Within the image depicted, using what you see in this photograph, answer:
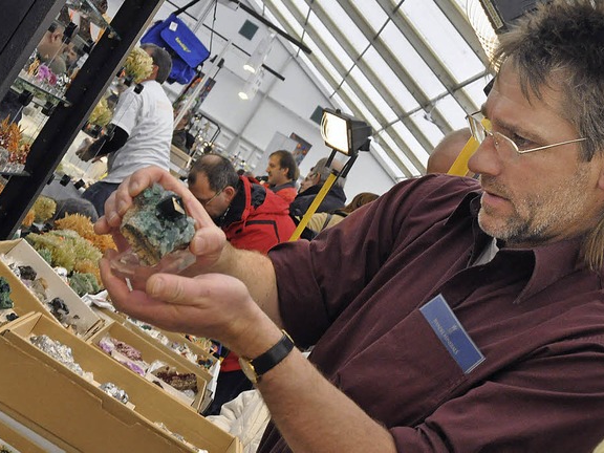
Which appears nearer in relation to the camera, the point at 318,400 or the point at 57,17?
the point at 318,400

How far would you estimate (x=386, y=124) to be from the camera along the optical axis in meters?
15.7

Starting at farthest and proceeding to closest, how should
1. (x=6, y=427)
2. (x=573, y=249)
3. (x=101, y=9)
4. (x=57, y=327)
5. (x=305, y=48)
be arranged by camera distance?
(x=305, y=48)
(x=101, y=9)
(x=57, y=327)
(x=6, y=427)
(x=573, y=249)

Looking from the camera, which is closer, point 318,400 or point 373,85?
point 318,400

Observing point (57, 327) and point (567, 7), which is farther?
point (57, 327)

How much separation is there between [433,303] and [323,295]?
14.0 inches

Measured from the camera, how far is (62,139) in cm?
321

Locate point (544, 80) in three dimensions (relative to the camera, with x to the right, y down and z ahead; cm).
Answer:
(51, -31, 154)

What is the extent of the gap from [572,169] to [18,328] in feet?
4.96

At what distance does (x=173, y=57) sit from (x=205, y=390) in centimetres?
507

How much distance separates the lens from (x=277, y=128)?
2292 centimetres

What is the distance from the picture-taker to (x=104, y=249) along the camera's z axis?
3.74 metres

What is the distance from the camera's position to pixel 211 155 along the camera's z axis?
4.19 m

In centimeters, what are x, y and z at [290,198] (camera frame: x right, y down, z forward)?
(-8, -19, 513)

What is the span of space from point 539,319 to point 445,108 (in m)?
10.1

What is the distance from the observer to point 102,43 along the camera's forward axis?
10.9ft

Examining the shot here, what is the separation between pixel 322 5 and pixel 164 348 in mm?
11556

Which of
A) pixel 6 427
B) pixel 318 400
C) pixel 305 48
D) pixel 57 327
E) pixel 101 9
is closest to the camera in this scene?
pixel 318 400

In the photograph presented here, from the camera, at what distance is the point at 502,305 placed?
4.97 ft

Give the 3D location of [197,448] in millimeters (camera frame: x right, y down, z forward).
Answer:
(-345, 734, 2436)

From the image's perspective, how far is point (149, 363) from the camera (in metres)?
3.25

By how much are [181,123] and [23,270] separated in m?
7.66

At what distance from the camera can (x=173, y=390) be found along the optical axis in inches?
121
